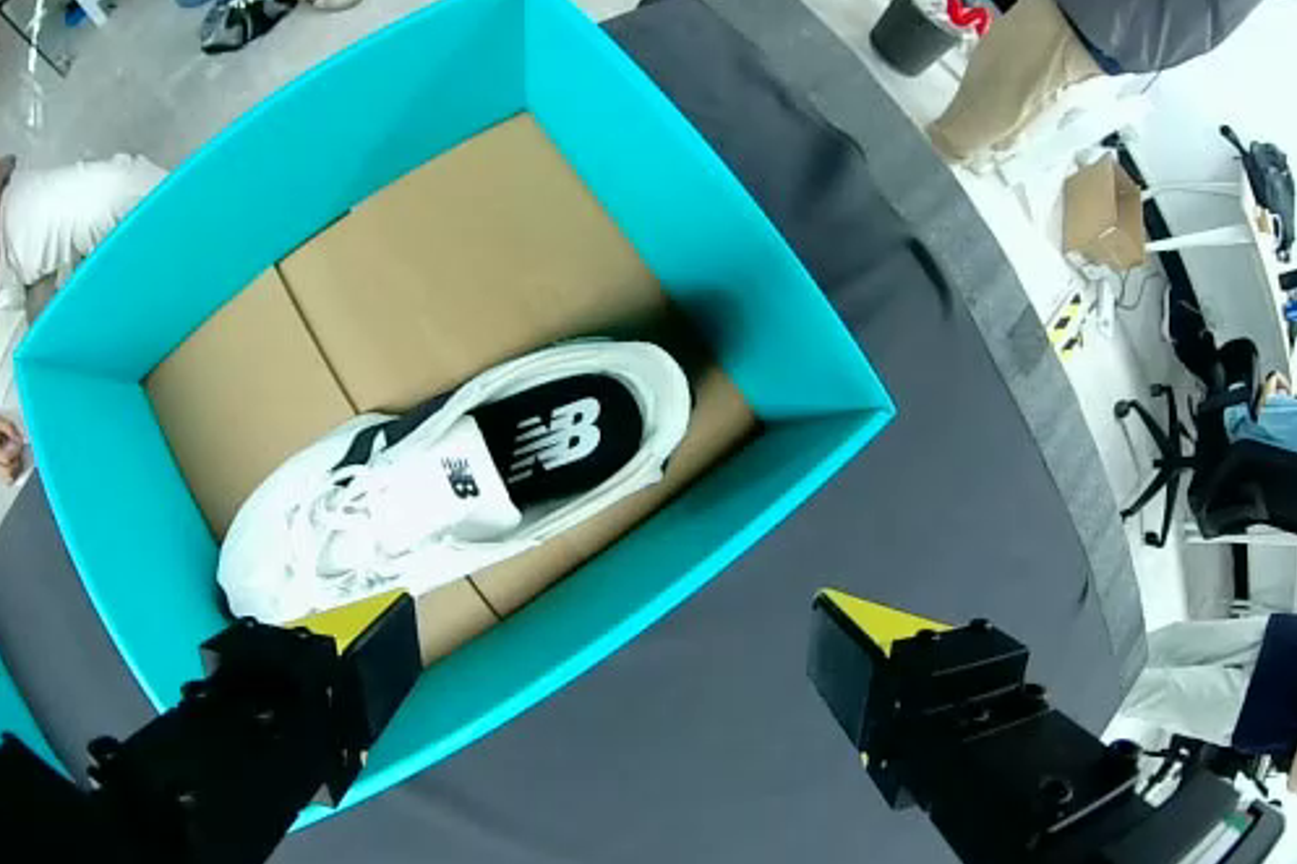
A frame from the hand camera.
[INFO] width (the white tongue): 4.3 cm
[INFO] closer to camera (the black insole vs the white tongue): the white tongue
